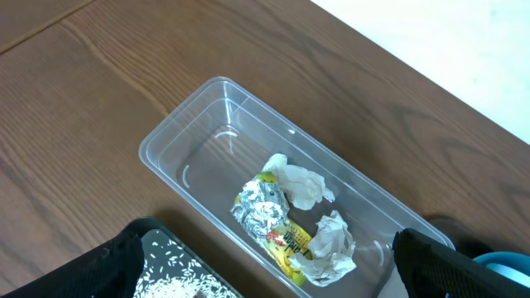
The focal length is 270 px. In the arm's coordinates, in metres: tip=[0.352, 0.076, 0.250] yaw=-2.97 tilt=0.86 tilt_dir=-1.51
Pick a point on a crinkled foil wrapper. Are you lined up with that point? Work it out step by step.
Crinkled foil wrapper: pixel (260, 209)
Going straight down, the gripper lands at: (239, 257)
Gap right in the image ≈ 0.021 m
Gap up in the image ≈ 0.052 m
Image right, in the arm's axes = (cos(yaw), sin(yaw)) = (cos(-2.97), sin(-2.97)) = (-0.985, -0.171)
Image up, in the arm's axes = (-sin(yaw), cos(yaw)) = (0.171, -0.985)
Move = gap right · image right + gap up · image up = 0.021 · (-0.985, -0.171) + 0.052 · (0.171, -0.985) = (-0.012, -0.055) m
Target = tip + move = (0.352, 0.076) + (-0.012, -0.055) = (0.340, 0.021) m
Distance to move = √((-0.012)² + (-0.055)²) = 0.056 m
Lined up (within 0.02 m)? 0.056 ≥ 0.02, so no
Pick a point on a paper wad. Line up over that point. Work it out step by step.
Paper wad: pixel (332, 245)
Going straight down, the gripper lands at: (239, 257)
Gap right in the image ≈ 0.108 m
Gap up in the image ≈ 0.014 m
Image right, in the arm's axes = (cos(yaw), sin(yaw)) = (cos(-2.97), sin(-2.97)) = (-0.985, -0.171)
Image up, in the arm's axes = (-sin(yaw), cos(yaw)) = (0.171, -0.985)
Move = gap right · image right + gap up · image up = 0.108 · (-0.985, -0.171) + 0.014 · (0.171, -0.985) = (-0.104, -0.032) m
Target = tip + move = (0.352, 0.076) + (-0.104, -0.032) = (0.248, 0.044) m
Distance to move = √((-0.104)² + (-0.032)²) = 0.109 m
Lined up before moving (within 0.02 m)? 0.109 ≥ 0.02, so no
